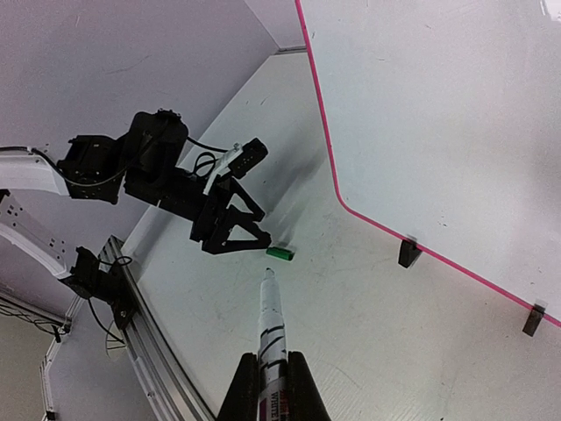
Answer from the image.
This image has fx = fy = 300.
Any idea how far the point at (55, 72) is from the point at (348, 82)? [centimeters] A rough figure will do. Use a full sentence.
The direct distance between the point at (55, 72) and the point at (348, 82) works out to 66 cm.

How far from the point at (151, 215) is the point at (465, 315)? [centimeters] A rough figure will do. Use a full sentence.
A string stretched from the point at (465, 315) to the point at (151, 215) would measure 70 cm.

Can you tell how far the point at (465, 315) is from the camera? [centimeters] A rough figure will do. Use a full sentence.
The distance from the camera to the point at (465, 315) is 25 cm.

Is the white marker at pixel (273, 316) or is the point at (513, 169) the farther one from the camera? Use a full sentence.
Checking the white marker at pixel (273, 316) against the point at (513, 169), the farther from the camera turns out to be the point at (513, 169).

